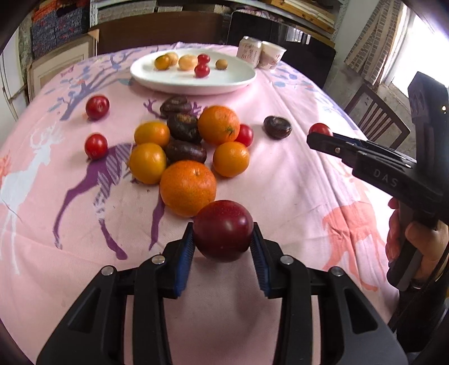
(1) How far back from the lens is the large orange at [187, 186]?
[A] 12 centimeters
[B] 27 centimeters
Solution: [A] 12 centimeters
(2) How far back from the lens is the white plate?
[A] 32 centimeters
[B] 4 centimeters
[C] 16 centimeters
[D] 8 centimeters
Solution: [A] 32 centimeters
(3) How far back from the lens is the red cherry tomato at [95, 146]?
[A] 9 centimeters
[B] 15 centimeters
Solution: [B] 15 centimeters
(4) How far back from the lens is the dark red fruit at [223, 225]?
[A] 9 centimeters
[B] 44 centimeters
[C] 20 centimeters
Solution: [A] 9 centimeters
(5) the dark red fruit at [223, 225] how wide
[A] 4 centimeters
[B] 6 centimeters
[C] 14 centimeters
[D] 9 centimeters
Solution: [A] 4 centimeters
